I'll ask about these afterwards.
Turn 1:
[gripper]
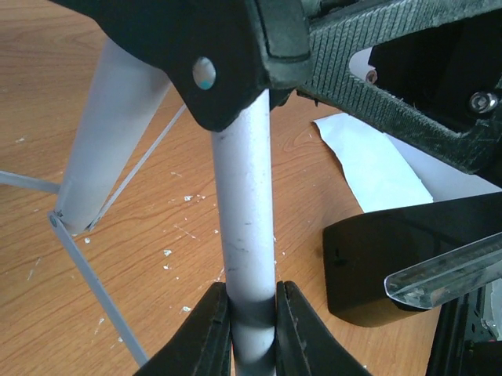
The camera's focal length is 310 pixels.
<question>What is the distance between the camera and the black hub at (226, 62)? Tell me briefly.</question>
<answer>That's 5.9 cm.</answer>
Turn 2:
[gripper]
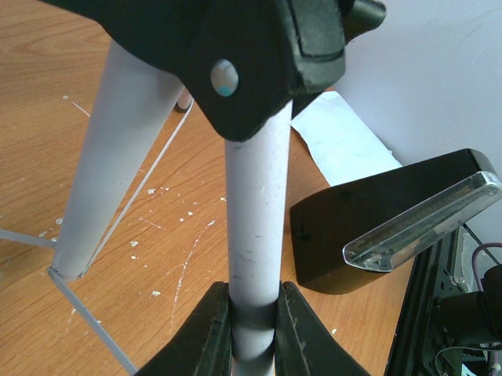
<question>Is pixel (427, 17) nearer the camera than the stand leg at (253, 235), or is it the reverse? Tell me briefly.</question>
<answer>The stand leg at (253, 235) is nearer.</answer>
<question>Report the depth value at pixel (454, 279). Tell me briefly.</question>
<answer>The camera is 51.2 cm from pixel (454, 279).</answer>
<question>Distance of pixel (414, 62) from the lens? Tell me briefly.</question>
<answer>Depth: 58.3 cm.</answer>
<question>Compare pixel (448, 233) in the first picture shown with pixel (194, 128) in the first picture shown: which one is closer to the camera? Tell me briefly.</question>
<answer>Pixel (448, 233) in the first picture shown is closer.</answer>
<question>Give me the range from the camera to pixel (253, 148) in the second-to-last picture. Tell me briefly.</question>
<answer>The camera is 6.4 cm from pixel (253, 148) in the second-to-last picture.</answer>
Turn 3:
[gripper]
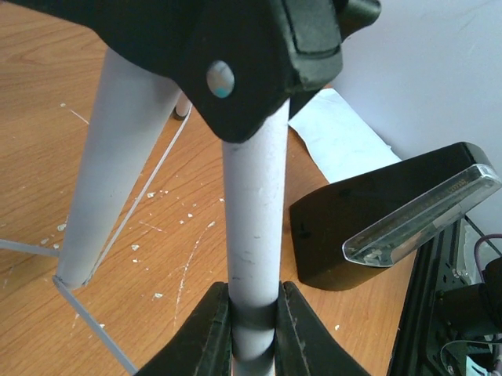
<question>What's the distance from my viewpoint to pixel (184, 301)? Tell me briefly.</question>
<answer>26.7 cm or so.</answer>
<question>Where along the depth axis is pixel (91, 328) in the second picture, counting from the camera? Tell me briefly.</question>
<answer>It's 21.9 cm away.</answer>
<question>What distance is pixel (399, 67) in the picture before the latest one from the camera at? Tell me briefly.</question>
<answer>60.0 cm, roughly.</answer>
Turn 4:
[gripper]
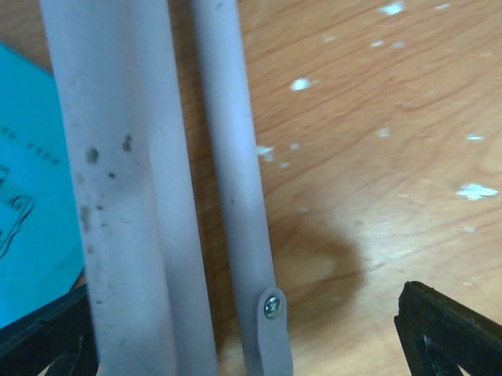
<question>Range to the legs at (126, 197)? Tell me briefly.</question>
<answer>Close to 5.3 cm.</answer>
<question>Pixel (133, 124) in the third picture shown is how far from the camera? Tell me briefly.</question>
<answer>That's 9.2 cm.</answer>
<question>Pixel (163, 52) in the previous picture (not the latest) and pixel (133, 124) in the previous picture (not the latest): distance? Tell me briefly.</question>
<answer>Roughly 3.4 cm in a straight line.</answer>
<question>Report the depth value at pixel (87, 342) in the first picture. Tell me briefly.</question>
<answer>Approximately 19.1 cm.</answer>
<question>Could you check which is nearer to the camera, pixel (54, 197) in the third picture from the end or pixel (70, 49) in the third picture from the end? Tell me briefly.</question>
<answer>Pretty sure it's pixel (54, 197) in the third picture from the end.</answer>
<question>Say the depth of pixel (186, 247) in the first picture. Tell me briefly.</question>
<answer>Estimated at 25.9 cm.</answer>
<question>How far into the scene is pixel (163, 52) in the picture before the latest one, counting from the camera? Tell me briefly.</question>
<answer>Pixel (163, 52) in the picture before the latest one sits about 6.4 cm away.</answer>
